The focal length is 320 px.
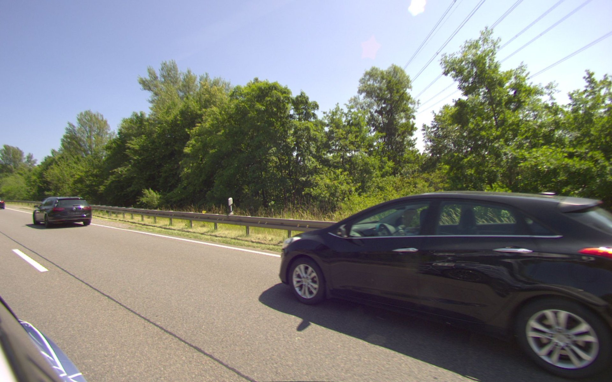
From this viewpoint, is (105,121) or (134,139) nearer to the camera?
(134,139)

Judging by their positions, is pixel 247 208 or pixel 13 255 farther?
pixel 247 208

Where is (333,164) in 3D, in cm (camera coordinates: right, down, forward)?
(202, -154, 1969)

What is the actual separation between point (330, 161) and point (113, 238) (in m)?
13.3

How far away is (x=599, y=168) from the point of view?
282 inches

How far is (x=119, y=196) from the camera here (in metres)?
33.0

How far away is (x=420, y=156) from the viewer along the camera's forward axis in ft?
82.7

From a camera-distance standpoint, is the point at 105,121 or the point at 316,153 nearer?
the point at 316,153

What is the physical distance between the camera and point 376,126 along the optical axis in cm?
2533

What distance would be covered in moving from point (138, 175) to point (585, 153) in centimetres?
3262

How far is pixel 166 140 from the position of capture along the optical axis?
3067 cm

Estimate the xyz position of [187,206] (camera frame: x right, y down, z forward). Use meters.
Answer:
(-8.60, 1.20, 24.11)

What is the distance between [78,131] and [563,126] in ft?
265

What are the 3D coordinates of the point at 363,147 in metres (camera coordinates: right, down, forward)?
(4.10, -2.72, 20.89)

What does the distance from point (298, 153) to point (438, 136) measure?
9512 mm

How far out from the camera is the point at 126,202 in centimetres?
3326

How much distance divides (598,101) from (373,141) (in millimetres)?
11181

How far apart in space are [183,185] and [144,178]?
18.5 feet

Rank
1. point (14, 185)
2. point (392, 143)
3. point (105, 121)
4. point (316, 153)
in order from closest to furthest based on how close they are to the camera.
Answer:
point (316, 153)
point (392, 143)
point (105, 121)
point (14, 185)

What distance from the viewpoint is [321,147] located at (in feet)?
77.5

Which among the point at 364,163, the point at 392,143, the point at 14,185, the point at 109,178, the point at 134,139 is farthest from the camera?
the point at 14,185

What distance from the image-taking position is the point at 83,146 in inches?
2855

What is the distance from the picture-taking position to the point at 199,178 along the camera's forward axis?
79.8 feet
